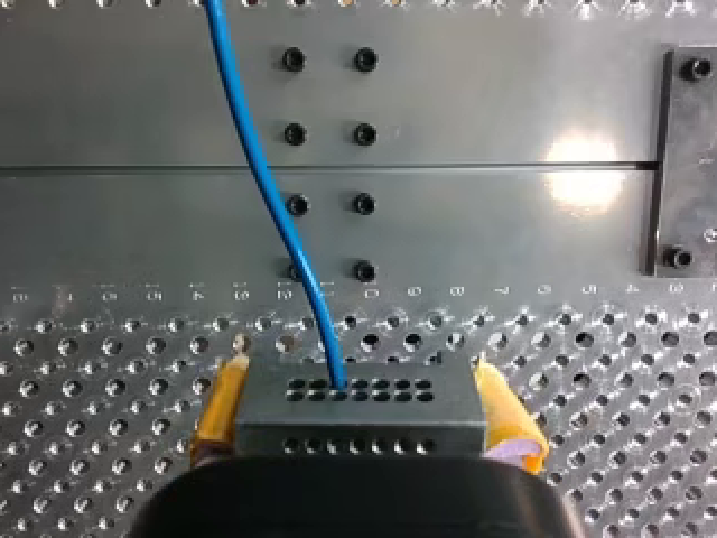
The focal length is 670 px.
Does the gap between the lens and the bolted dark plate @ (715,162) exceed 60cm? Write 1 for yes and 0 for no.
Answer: 0
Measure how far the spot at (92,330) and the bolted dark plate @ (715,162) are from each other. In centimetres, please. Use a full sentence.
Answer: The spot at (92,330) and the bolted dark plate @ (715,162) are 28.9cm apart.
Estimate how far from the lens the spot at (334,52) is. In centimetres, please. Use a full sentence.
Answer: Seen from the camera, the spot at (334,52) lies at a depth of 29.0cm.
